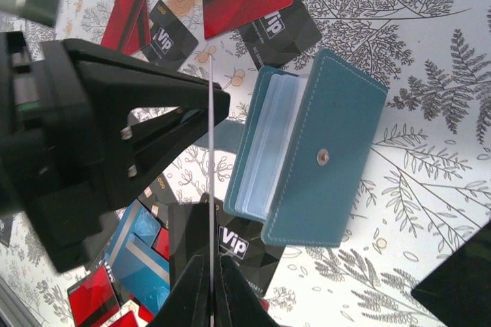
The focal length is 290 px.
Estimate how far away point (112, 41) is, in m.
0.357
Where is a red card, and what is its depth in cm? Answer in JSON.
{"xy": [227, 13], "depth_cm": 26.6}
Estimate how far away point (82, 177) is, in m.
0.098
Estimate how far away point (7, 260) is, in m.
0.469
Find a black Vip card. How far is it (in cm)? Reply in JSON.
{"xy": [256, 255], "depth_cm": 23.1}
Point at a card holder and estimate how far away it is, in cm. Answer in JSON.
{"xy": [316, 112], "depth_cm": 14.2}
